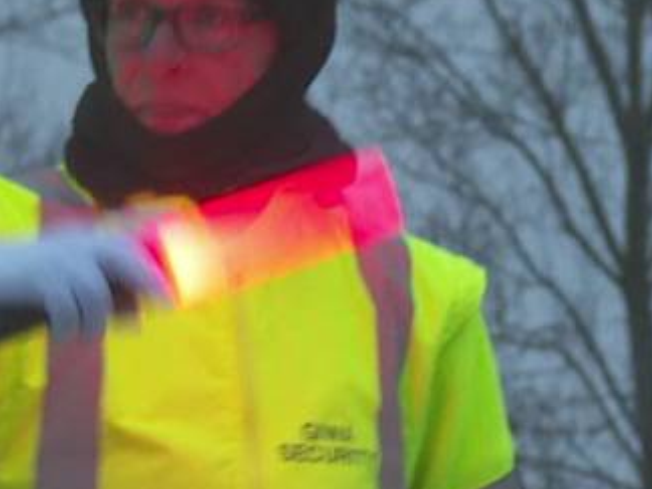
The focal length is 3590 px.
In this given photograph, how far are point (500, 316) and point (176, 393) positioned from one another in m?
18.2

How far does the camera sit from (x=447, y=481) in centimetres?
379

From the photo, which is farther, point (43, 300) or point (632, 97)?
point (632, 97)

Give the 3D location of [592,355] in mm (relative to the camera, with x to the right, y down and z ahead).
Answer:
(1616, 674, 21799)

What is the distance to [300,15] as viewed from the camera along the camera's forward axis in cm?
371

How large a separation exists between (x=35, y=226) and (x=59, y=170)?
0.14 m

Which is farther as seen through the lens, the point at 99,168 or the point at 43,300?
the point at 99,168

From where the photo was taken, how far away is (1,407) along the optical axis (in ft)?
11.6

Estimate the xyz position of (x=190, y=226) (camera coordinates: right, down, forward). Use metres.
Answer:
(-0.13, -0.02, 3.46)

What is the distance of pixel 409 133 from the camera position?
21628 millimetres

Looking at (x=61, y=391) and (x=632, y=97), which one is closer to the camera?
(x=61, y=391)

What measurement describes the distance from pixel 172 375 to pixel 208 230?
0.52ft

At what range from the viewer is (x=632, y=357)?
859 inches

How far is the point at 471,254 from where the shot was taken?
70.4ft

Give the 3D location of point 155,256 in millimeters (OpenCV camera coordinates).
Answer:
(-149, 11, 3184)

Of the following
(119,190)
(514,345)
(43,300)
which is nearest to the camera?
(43,300)

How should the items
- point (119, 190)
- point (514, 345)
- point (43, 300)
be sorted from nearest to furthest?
point (43, 300)
point (119, 190)
point (514, 345)

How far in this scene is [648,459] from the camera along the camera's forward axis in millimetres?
21706

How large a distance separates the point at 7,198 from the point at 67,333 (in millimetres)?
576

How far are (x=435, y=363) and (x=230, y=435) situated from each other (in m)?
0.36

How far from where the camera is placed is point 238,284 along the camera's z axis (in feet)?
11.7

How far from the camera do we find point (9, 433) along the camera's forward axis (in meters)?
3.52
